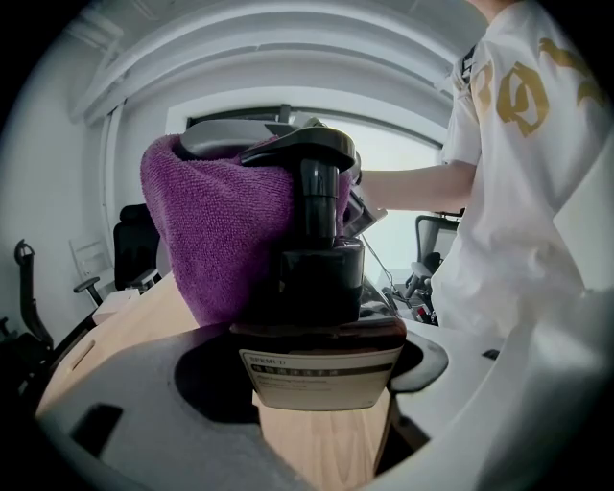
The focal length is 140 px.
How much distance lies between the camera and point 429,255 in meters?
0.896

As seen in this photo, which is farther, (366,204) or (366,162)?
(366,162)

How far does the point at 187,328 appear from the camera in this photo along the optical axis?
24.8 cm

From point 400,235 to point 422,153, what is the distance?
0.894 m

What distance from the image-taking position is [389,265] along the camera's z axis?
57.98 inches

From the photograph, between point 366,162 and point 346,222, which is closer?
point 346,222

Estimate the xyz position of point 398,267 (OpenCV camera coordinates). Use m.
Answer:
(0.966, 0.233, 1.495)

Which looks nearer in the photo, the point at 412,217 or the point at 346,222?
the point at 346,222

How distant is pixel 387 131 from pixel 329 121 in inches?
21.44

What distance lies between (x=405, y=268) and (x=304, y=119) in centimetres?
180.2

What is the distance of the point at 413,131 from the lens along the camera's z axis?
1010 millimetres

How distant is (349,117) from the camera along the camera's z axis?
0.984 m

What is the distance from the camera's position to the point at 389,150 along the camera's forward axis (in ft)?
3.663

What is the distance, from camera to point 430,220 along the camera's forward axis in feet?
3.172

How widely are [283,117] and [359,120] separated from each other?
0.646 meters

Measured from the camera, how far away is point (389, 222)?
1.287 m

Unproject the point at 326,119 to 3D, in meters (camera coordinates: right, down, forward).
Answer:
(0.117, -1.089, 1.004)
